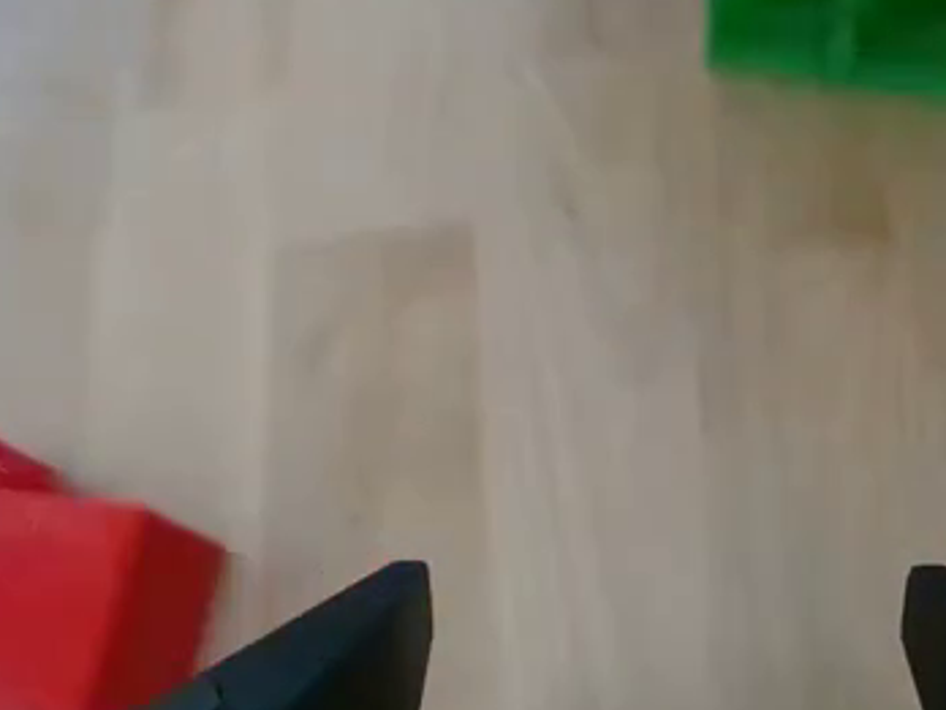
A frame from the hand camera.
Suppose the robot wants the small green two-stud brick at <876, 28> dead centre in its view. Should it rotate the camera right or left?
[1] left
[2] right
[2]

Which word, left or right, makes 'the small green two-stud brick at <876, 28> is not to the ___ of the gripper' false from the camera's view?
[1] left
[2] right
[2]

